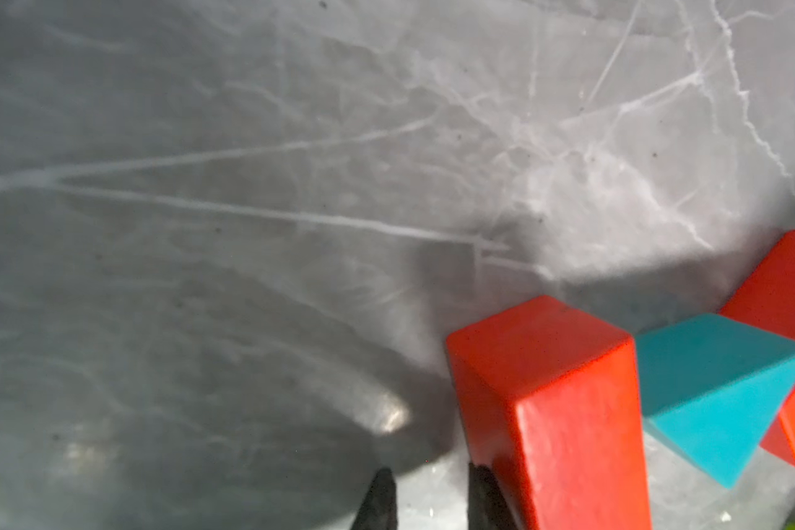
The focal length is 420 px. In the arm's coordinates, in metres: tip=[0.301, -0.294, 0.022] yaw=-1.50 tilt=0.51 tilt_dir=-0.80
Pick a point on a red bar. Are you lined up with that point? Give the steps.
Red bar: pixel (560, 458)
Spot straight below the gripper: (432, 464)
Error right in the image ≈ 0.011 m
Error up in the image ≈ 0.018 m
Image right, in the arm's axes = (cos(yaw), sin(yaw)) = (cos(-1.50), sin(-1.50)) = (0.071, -0.997)
Image up, in the arm's axes = (-sin(yaw), cos(yaw)) = (0.997, 0.071)
Move = error right × image right + error up × image up = 0.011 × (0.071, -0.997) + 0.018 × (0.997, 0.071) = (0.019, -0.010) m
New position = tip + move = (0.301, -0.294) + (0.019, -0.010) = (0.320, -0.304) m
Length of the move = √(0.019² + (-0.010)²) = 0.021 m
Lined up (within 0.02 m)? 0.021 ≥ 0.02, so no
